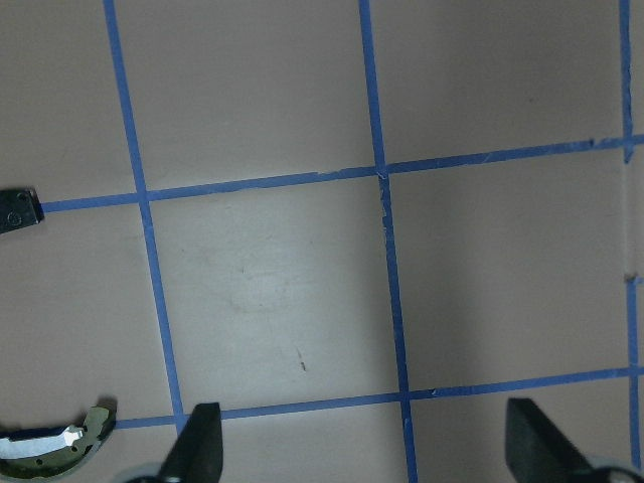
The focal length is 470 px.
1. What is the depth value of point (364, 220)?
18.5 inches.
2. What is the depth value of point (238, 70)?
17.7 inches.
3. What is the depth value of point (24, 39)?
17.6 inches.
4. What is the depth value of point (60, 388)?
19.6 inches.
5. What is the depth value of point (543, 207)?
18.4 inches.
6. What is the depth value of point (332, 311)?
19.1 inches.
7. What's the distance to point (264, 208) from the camera position?
18.5 inches.
